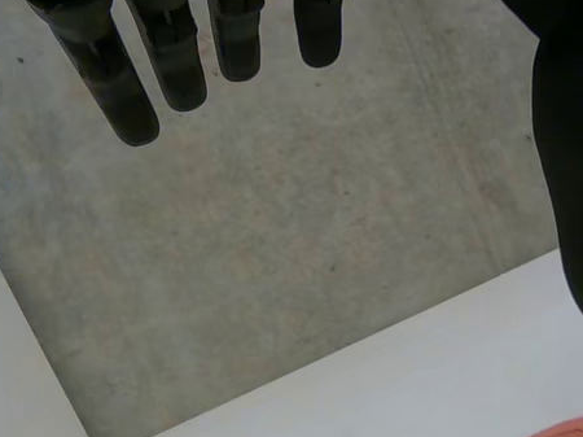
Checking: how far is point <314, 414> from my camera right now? Looks like 47.8 centimeters.
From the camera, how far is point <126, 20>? Roughly 62.5 centimeters from the viewpoint.
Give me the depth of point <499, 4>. Roughly 65.4 centimeters from the viewpoint.
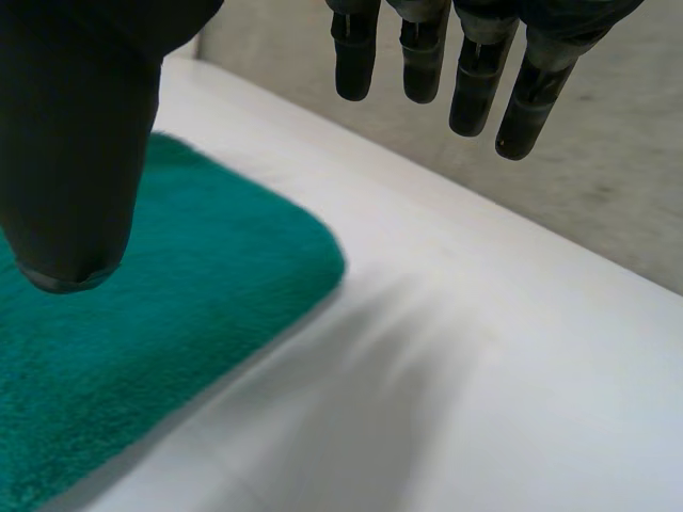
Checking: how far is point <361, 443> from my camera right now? Looks like 19.2 centimeters.
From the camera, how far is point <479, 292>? Roughly 34.9 centimeters from the viewpoint.
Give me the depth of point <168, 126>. Roughly 46.0 centimeters from the viewpoint.
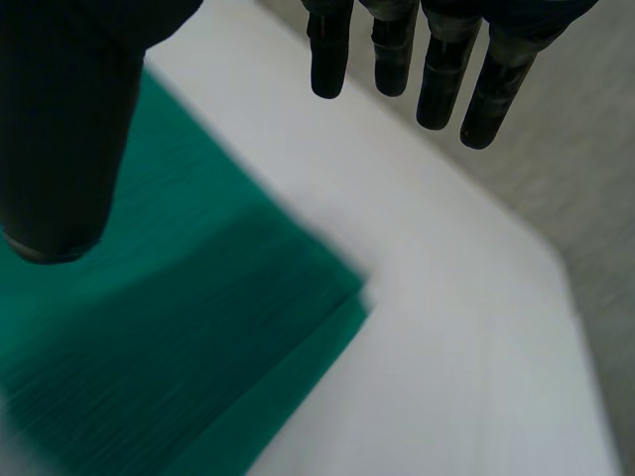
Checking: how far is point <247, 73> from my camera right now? Looks like 41.7 centimeters.
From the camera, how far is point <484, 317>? Roughly 34.2 centimeters from the viewpoint.
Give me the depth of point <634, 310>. Roughly 59.8 centimeters from the viewpoint.
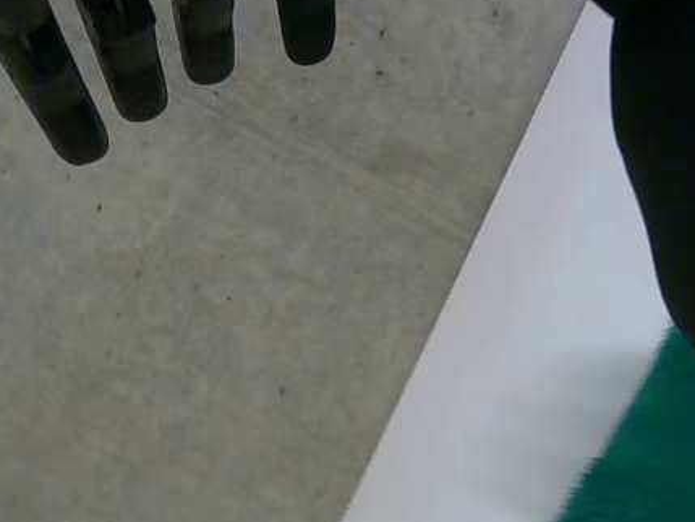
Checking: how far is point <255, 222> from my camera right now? Looks like 57.8 centimeters.
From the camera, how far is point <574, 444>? Roughly 29.5 centimeters from the viewpoint.
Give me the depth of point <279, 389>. Roughly 56.6 centimeters from the viewpoint.
